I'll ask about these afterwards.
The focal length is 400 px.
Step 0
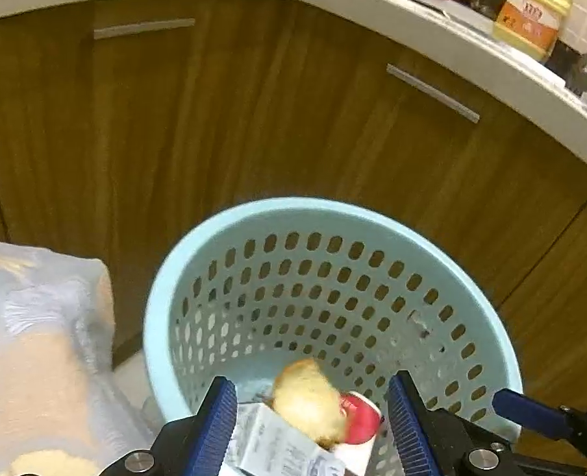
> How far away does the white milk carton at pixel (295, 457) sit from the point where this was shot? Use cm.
27.1 cm
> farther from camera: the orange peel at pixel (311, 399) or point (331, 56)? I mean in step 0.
point (331, 56)
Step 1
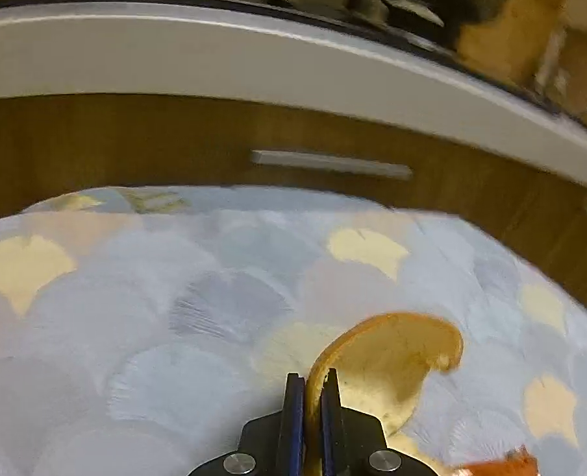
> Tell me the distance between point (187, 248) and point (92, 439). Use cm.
10.5 cm
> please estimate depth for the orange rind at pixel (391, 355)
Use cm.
13.5 cm
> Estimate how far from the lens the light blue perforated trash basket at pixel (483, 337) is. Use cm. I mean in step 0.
29.3 cm
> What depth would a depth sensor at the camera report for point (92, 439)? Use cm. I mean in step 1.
11.7 cm
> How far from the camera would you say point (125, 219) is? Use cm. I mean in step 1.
20.1 cm
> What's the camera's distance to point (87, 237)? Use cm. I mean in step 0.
53.6 cm
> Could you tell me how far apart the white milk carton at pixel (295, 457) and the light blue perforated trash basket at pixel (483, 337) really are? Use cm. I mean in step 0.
18.0 cm
